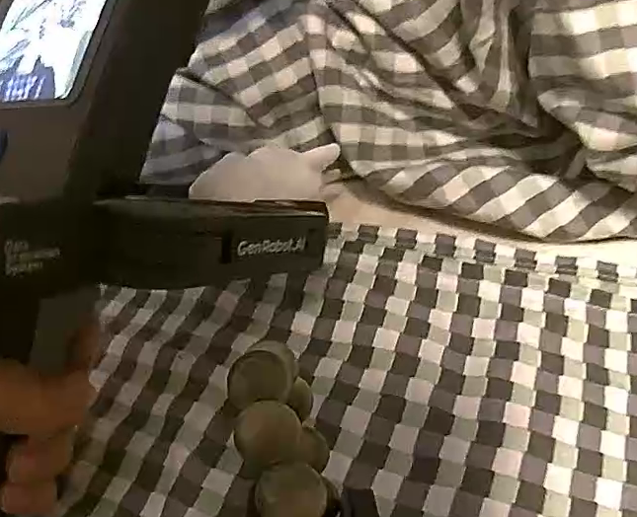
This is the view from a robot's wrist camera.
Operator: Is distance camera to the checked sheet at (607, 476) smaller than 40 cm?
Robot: Yes
